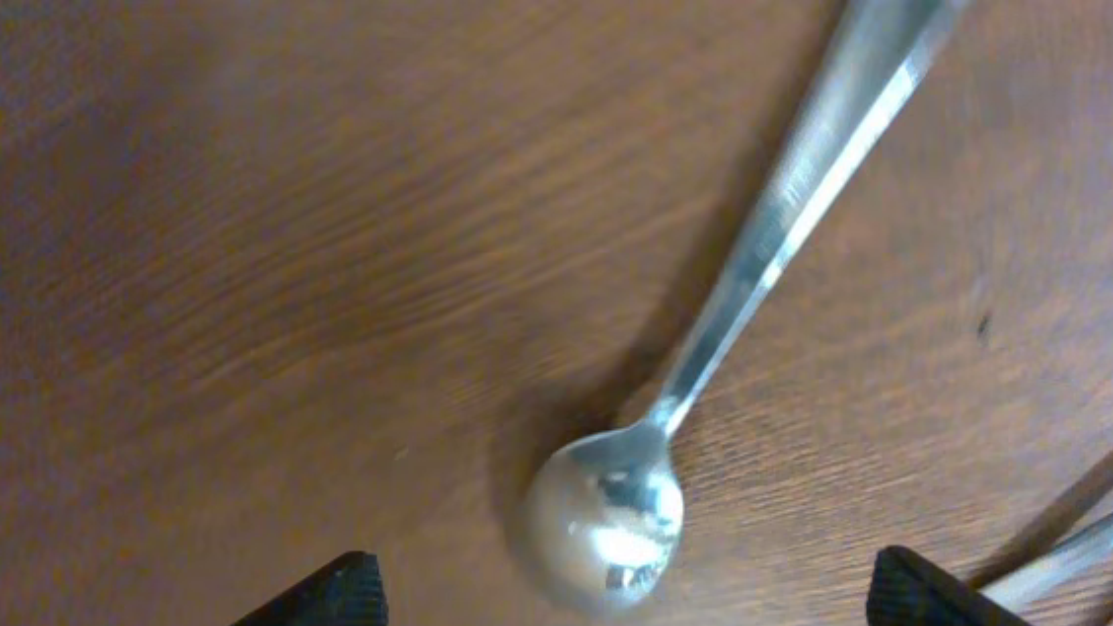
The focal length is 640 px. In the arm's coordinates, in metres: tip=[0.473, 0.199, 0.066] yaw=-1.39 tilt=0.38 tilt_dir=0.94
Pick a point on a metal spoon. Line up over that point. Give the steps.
Metal spoon: pixel (604, 494)
Where the gripper would land: (702, 438)
Offset right in the picture ~ -0.021 m
Offset up in the picture ~ -0.011 m
Picture right, in the arm's axes = (cos(yaw), sin(yaw)) = (cos(-1.39), sin(-1.39)) = (0.180, -0.984)
Picture up, in the arm's axes = (-sin(yaw), cos(yaw)) = (0.984, 0.180)
Move = offset right * picture right + offset up * picture up = -0.021 * (0.180, -0.984) + (-0.011) * (0.984, 0.180) = (-0.015, 0.019) m
Goal = tip + move = (0.473, 0.199) + (-0.015, 0.019) = (0.458, 0.218) m
Length of the move = sqrt((-0.015)**2 + 0.019**2) = 0.024 m
Already lined up (within 0.02 m)? 0.024 >= 0.02, so no
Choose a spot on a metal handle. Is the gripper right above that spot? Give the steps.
Metal handle: pixel (890, 36)
Where the gripper would land: (702, 438)
Offset right in the picture ~ 0.037 m
Offset up in the picture ~ 0.094 m
Picture right, in the arm's axes = (cos(yaw), sin(yaw)) = (cos(-1.39), sin(-1.39)) = (0.180, -0.984)
Picture up, in the arm's axes = (-sin(yaw), cos(yaw)) = (0.984, 0.180)
Move = offset right * picture right + offset up * picture up = 0.037 * (0.180, -0.984) + 0.094 * (0.984, 0.180) = (0.099, -0.019) m
Goal = tip + move = (0.473, 0.199) + (0.099, -0.019) = (0.572, 0.180) m
Length of the move = sqrt(0.099**2 + (-0.019)**2) = 0.101 m
Lined up (within 0.02 m)? 0.101 >= 0.02, so no
